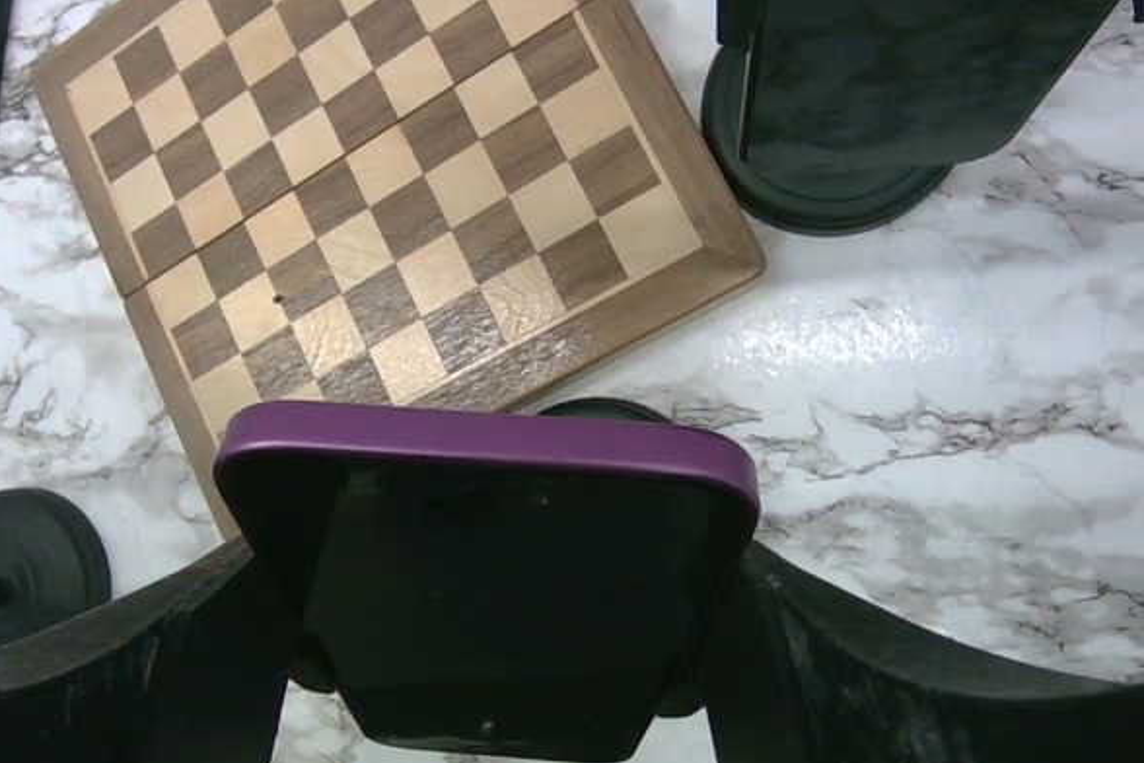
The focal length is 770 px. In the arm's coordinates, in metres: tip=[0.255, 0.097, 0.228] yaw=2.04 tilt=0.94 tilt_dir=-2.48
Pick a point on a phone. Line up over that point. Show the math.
Phone: at (506, 579)
Going straight down, the gripper lands at: (495, 523)
Offset right in the image ~ 0.012 m
Offset up in the image ~ -0.005 m
Image right, in the arm's axes = (cos(yaw), sin(yaw)) = (cos(2.04), sin(2.04)) = (-0.452, 0.892)
Image up, in the arm's axes = (-sin(yaw), cos(yaw)) = (-0.892, -0.452)
Move = offset right * image right + offset up * image up = 0.012 * (-0.452, 0.892) + (-0.005) * (-0.892, -0.452) = (-0.001, 0.013) m
Target = tip + move = (0.255, 0.097) + (-0.001, 0.013) = (0.254, 0.110) m
Distance to move = sqrt((-0.001)**2 + 0.013**2) = 0.013 m
Lined up to begin with (within 0.02 m)? 0.013 < 0.02, so yes
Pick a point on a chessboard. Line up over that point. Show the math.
Chessboard: at (376, 176)
Going straight down, the gripper lands at: (495, 523)
Offset right in the image ~ -0.112 m
Offset up in the image ~ 0.146 m
Image right, in the arm's axes = (cos(yaw), sin(yaw)) = (cos(2.04), sin(2.04)) = (-0.452, 0.892)
Image up, in the arm's axes = (-sin(yaw), cos(yaw)) = (-0.892, -0.452)
Move = offset right * image right + offset up * image up = -0.112 * (-0.452, 0.892) + 0.146 * (-0.892, -0.452) = (-0.080, -0.166) m
Target = tip + move = (0.255, 0.097) + (-0.080, -0.166) = (0.175, -0.069) m
Distance to move = sqrt((-0.080)**2 + (-0.166)**2) = 0.184 m
Lined up to begin with (within 0.02 m)? 0.184 >= 0.02, so no
